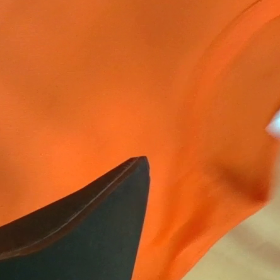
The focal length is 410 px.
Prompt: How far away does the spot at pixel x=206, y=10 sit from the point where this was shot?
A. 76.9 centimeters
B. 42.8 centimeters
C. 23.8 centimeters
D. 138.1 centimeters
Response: C

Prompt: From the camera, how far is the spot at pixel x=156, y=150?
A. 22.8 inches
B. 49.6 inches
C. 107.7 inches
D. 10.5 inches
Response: D

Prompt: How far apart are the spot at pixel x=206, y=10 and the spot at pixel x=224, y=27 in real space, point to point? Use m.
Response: 0.016 meters

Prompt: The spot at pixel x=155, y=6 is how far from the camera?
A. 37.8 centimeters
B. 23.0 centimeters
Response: B

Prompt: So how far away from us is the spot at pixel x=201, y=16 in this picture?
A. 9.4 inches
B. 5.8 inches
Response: A

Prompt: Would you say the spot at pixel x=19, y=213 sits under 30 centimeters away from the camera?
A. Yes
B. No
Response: A

